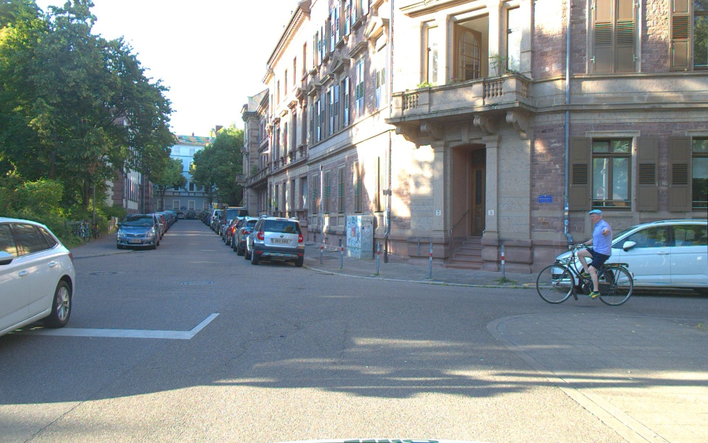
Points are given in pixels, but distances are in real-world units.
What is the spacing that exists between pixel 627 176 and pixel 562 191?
2.11m

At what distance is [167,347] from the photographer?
6.30 meters

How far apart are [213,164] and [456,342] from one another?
7558 cm

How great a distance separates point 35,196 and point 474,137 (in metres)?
21.5

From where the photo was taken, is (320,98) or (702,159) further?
(320,98)

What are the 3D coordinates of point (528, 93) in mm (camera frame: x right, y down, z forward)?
(5002, -3502, 17590)

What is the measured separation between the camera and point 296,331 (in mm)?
7343

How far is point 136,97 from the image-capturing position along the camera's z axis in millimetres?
34942

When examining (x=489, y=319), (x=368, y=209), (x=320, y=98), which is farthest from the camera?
(x=320, y=98)

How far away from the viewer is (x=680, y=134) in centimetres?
1666

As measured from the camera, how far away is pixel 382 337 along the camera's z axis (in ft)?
23.2

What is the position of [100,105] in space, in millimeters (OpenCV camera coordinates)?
(-16814, -6941, 38586)

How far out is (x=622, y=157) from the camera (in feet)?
58.1

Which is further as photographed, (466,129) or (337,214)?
(337,214)

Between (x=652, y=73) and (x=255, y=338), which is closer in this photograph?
(x=255, y=338)

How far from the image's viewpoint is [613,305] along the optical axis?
405 inches

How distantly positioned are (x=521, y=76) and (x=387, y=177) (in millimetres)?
6544

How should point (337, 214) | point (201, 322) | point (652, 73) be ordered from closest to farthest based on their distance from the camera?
point (201, 322), point (652, 73), point (337, 214)

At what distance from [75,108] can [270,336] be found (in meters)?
30.4

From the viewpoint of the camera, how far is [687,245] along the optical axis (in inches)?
514

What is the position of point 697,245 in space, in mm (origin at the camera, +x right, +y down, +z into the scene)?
(7367, 575, 12997)

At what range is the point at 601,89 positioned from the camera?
56.0ft

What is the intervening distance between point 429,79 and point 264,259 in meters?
8.02
